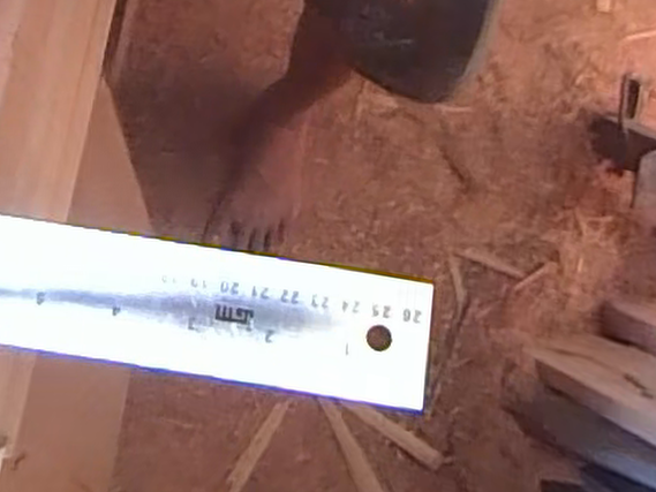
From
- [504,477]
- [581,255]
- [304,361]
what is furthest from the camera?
[581,255]

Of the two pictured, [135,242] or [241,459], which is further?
[241,459]

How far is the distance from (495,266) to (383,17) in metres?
0.56

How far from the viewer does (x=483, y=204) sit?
1.17 m

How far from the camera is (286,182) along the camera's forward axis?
1135 millimetres

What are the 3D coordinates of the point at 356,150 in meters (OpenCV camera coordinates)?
(0.036, -0.129, 1.174)

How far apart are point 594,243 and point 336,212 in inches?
12.64

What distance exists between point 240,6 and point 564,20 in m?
0.47

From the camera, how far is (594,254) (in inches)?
44.67

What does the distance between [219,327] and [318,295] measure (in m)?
0.03

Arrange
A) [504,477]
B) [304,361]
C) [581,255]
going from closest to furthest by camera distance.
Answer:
[304,361]
[504,477]
[581,255]

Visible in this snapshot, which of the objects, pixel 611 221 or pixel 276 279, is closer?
pixel 276 279

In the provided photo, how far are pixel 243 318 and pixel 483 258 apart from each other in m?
0.89

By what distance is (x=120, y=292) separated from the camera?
11.12 inches

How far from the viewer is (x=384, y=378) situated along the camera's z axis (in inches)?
11.25

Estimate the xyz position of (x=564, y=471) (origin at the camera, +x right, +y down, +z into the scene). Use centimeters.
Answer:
(24.3, 23.4, 97.3)

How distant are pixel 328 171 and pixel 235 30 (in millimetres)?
239

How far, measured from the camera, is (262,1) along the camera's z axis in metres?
1.19

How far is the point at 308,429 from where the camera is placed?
1.07 metres

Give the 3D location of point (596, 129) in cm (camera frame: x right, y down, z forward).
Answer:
(34.9, -15.6, 118.7)

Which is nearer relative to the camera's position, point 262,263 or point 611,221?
point 262,263

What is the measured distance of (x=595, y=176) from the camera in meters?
1.16

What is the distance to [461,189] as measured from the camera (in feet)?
3.84
